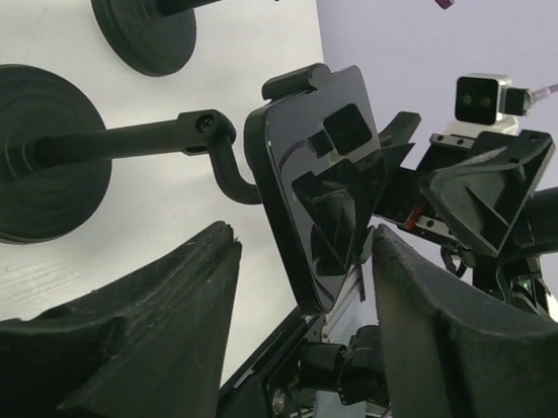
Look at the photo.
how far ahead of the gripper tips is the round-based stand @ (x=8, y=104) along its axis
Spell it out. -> One hundred fourteen millimetres.
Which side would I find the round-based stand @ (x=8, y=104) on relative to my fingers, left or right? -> Left.
